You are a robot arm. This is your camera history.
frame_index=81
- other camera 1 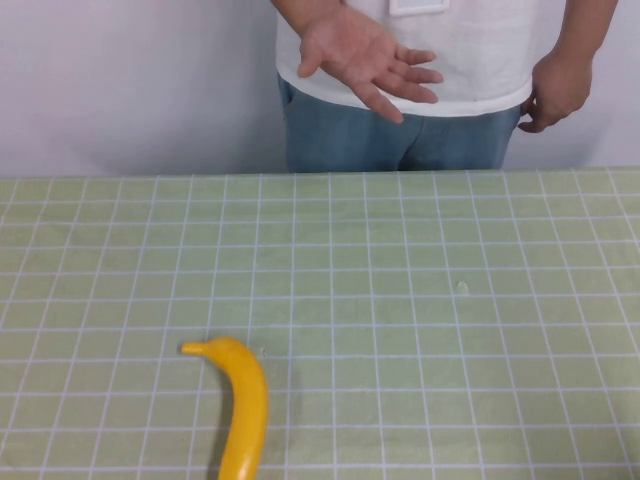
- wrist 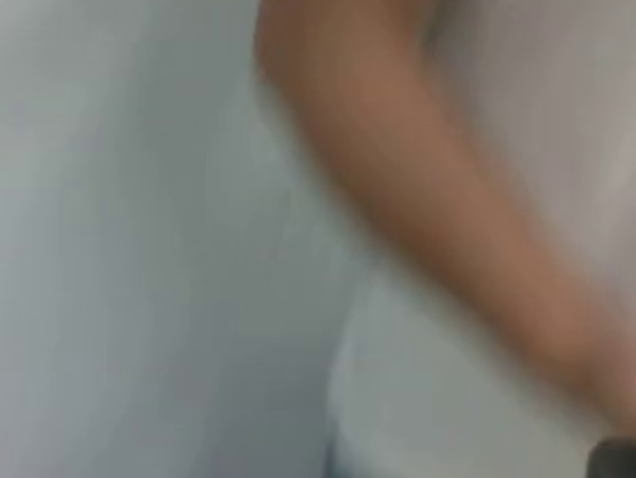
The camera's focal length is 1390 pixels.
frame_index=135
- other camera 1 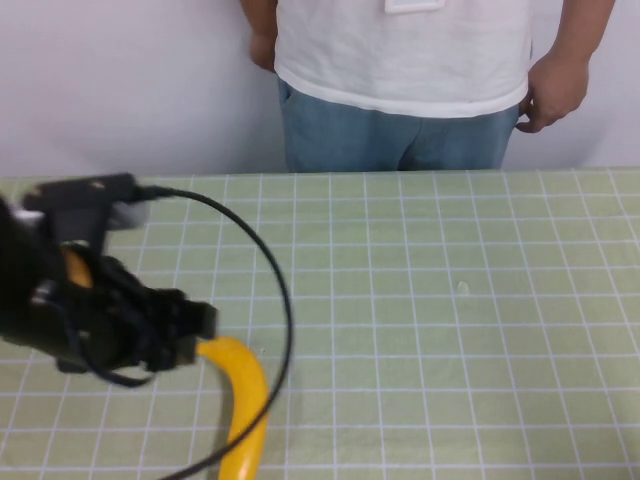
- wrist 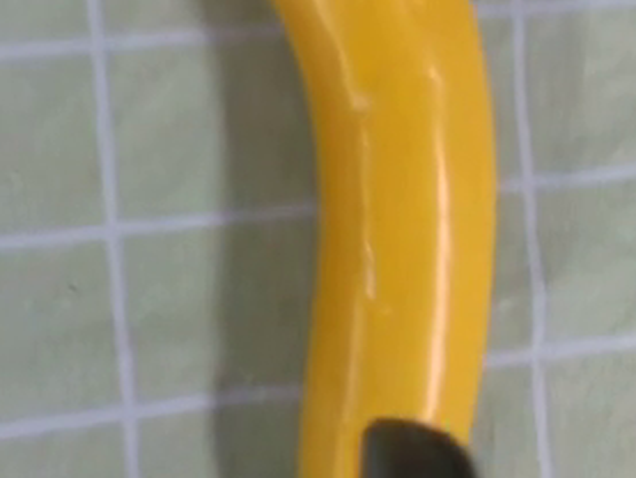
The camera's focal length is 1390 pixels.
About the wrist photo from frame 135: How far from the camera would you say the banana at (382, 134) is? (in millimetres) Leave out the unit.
279
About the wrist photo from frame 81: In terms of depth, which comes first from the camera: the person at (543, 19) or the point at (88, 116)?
person at (543, 19)
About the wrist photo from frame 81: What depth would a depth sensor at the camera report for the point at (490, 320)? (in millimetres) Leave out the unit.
603
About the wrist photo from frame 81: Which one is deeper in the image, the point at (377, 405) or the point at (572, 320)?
point at (377, 405)
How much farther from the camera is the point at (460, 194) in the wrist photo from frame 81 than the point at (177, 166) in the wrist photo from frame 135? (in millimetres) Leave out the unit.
303
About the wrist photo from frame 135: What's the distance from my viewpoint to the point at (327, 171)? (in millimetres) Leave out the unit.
290
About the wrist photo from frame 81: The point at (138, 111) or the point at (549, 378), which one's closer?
point at (549, 378)
